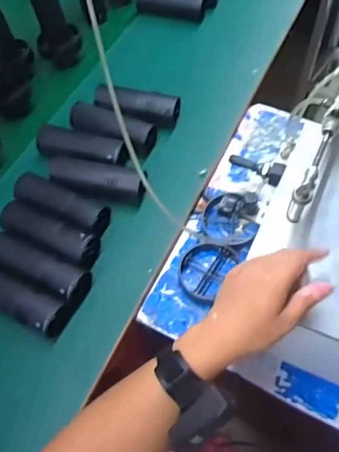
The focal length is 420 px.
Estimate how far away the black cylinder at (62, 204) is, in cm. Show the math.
Opposite edges: (15, 181), (109, 224)
True size ≈ 17.2 cm
Size in the image = √((109 - 15)² + (224 - 181)²) = 103 px
Depth = focal length · true size / size in the image = 420 · 17.2 / 103 = 70.1 cm
